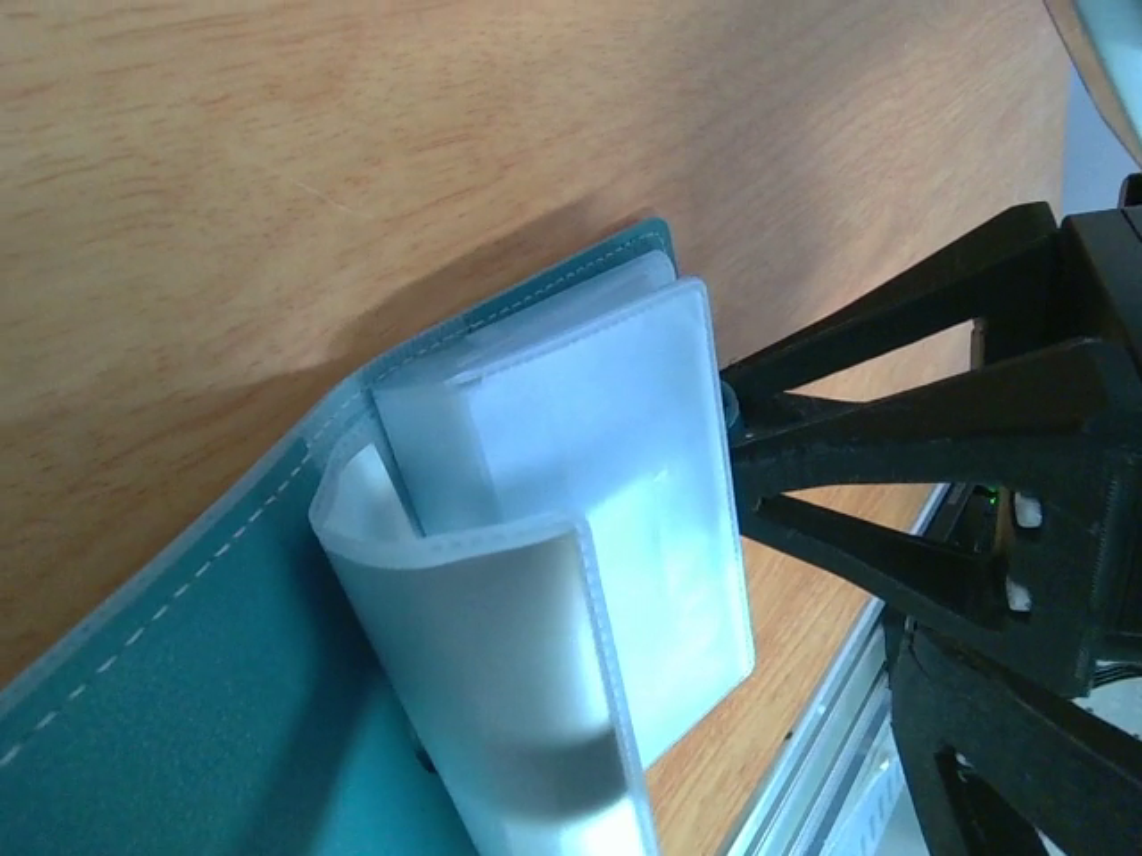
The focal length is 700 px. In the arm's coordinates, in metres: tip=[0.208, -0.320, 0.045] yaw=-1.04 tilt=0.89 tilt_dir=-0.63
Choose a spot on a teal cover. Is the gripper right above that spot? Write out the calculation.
Teal cover: pixel (216, 714)
Spot straight below the gripper: (570, 670)
Offset right in the image ≈ -0.035 m
Offset up in the image ≈ -0.004 m
Image right, in the arm's axes = (cos(yaw), sin(yaw)) = (cos(-1.04), sin(-1.04)) = (0.506, -0.862)
Image up, in the arm's axes = (-sin(yaw), cos(yaw)) = (0.862, 0.506)
Move = offset right × image right + offset up × image up = -0.035 × (0.506, -0.862) + (-0.004) × (0.862, 0.506) = (-0.021, 0.028) m
Goal = tip + move = (0.208, -0.320) + (-0.021, 0.028) = (0.187, -0.292) m
Length of the move = √((-0.021)² + 0.028²) = 0.035 m
Lined up (within 0.02 m)? 0.035 ≥ 0.02, so no
